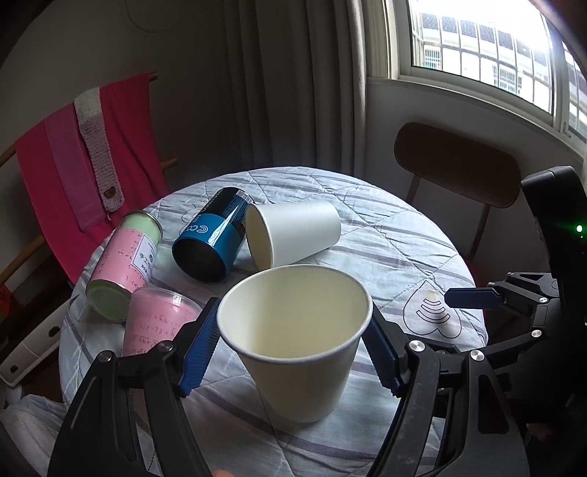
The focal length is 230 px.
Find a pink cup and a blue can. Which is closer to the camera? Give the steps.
Pink cup: pixel (157, 312), depth ~ 13.6 cm
Blue can: pixel (204, 250), depth ~ 20.9 cm
Depths: 13.6 < 20.9
Closer to the camera: pink cup
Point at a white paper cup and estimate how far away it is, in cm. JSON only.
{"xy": [294, 323], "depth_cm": 12.4}
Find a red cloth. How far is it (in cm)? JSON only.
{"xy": [123, 100], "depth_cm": 63.1}
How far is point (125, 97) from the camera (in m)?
0.63
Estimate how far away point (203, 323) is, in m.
0.09
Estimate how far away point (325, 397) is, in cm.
9.7
